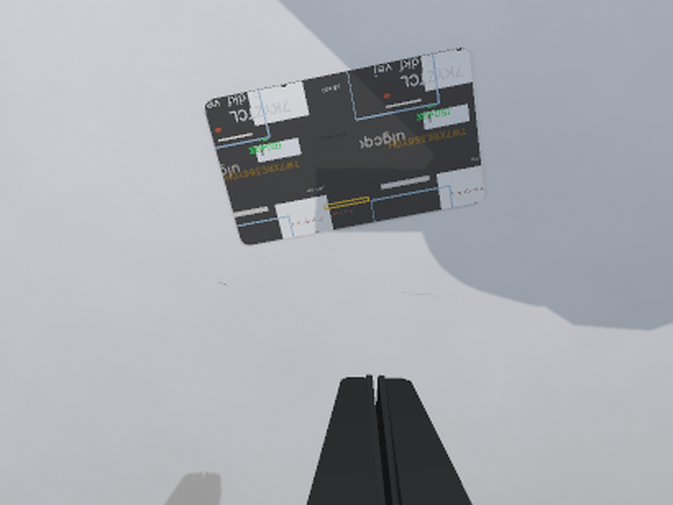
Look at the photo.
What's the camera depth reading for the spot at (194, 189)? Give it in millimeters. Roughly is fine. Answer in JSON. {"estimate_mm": 244}
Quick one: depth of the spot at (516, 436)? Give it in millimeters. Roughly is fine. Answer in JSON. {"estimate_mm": 301}
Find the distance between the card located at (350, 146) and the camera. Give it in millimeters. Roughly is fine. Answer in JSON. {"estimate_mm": 238}
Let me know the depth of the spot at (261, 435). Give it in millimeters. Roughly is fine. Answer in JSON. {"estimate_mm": 296}
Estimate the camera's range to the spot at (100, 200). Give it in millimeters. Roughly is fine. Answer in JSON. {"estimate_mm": 244}
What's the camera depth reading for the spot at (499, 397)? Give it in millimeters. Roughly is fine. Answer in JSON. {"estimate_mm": 291}
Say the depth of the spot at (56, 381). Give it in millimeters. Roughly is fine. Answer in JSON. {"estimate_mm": 279}
